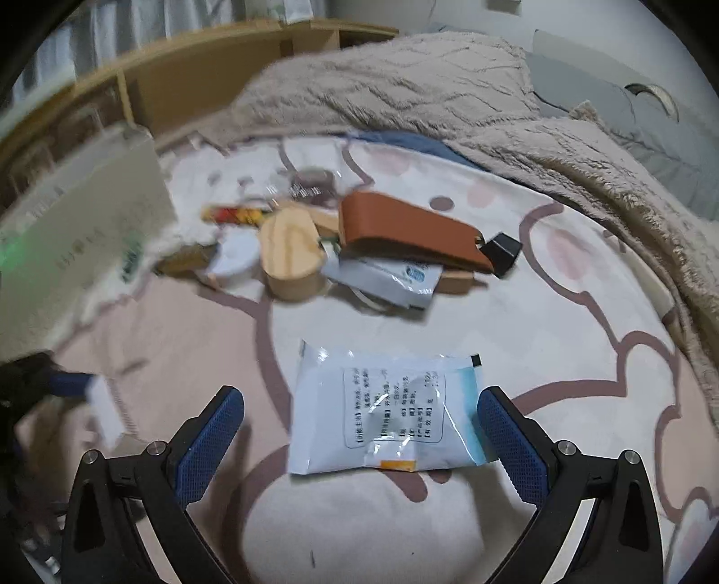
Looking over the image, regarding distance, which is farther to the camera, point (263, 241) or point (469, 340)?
point (263, 241)

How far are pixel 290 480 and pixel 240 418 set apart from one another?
0.036m

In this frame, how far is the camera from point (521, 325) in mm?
158

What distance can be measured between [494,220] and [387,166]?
5.72 inches

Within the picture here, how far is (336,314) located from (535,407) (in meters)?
0.130

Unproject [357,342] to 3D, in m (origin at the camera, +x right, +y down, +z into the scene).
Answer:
(-0.002, 0.018, 0.156)

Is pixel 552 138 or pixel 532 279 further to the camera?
pixel 552 138

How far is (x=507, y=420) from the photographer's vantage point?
8.4cm

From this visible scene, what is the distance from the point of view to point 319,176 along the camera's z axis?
0.256 meters

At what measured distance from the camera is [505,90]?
36.2 cm

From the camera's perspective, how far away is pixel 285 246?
18.6 centimetres

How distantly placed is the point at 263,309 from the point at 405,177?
211 millimetres

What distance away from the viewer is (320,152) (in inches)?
13.46

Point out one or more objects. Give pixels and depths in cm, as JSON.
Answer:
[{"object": "folded brown leather pouch", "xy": [409, 233], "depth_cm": 16.0}]

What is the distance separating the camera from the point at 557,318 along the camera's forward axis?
159 millimetres

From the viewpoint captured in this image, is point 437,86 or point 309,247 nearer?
point 309,247

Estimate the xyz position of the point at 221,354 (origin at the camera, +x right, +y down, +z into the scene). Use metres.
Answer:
(-0.085, 0.027, 0.151)

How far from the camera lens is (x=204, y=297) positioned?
0.187m
